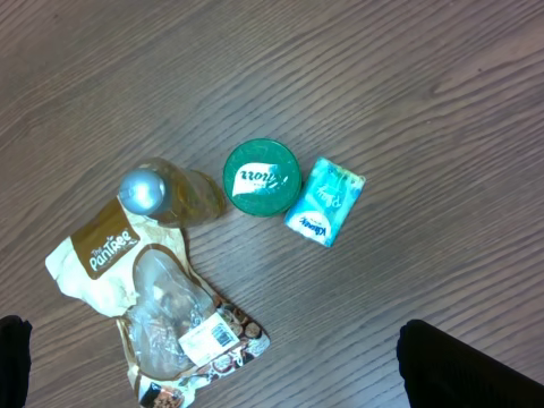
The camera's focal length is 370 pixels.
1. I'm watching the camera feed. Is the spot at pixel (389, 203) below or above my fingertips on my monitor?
Above.
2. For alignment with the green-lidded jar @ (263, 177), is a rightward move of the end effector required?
Yes.
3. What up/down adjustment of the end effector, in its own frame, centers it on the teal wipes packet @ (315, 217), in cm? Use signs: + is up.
-8.7
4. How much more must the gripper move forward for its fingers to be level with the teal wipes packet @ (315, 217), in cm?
24.3
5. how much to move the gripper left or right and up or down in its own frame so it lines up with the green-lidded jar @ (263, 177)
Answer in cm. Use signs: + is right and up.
(3.1, -3.4)
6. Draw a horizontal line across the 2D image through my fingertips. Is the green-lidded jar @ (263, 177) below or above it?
Above.
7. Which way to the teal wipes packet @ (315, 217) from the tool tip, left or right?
right
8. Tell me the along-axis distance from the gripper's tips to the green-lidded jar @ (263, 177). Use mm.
209
